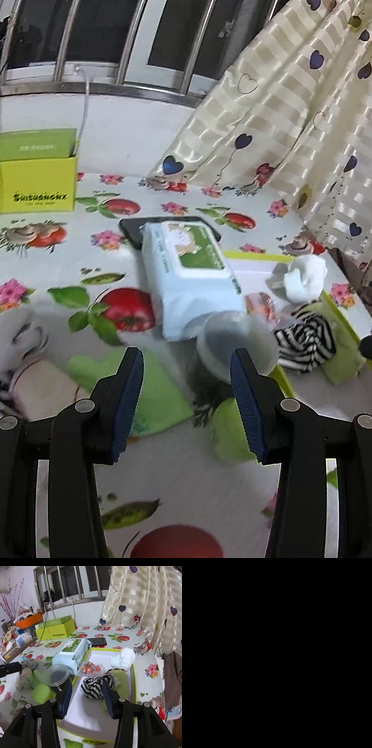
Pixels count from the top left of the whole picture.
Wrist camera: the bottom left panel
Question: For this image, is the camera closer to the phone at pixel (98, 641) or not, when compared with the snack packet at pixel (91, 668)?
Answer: no

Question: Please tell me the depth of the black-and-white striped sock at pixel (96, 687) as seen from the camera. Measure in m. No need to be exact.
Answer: 0.18 m

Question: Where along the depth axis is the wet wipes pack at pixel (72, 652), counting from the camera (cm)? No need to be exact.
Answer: 26 cm

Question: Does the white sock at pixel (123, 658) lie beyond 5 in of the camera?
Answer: yes

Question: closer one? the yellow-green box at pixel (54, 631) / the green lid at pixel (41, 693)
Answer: the green lid

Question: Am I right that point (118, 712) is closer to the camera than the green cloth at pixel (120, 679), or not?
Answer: yes

